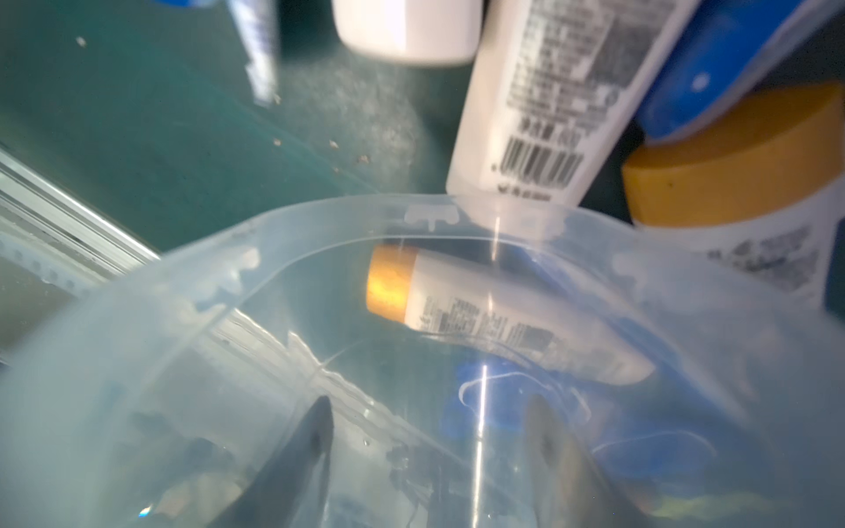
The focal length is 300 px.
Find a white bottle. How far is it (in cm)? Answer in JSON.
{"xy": [570, 59], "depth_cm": 6.2}
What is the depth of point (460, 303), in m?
0.107
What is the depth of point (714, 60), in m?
0.064
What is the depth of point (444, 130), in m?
0.100
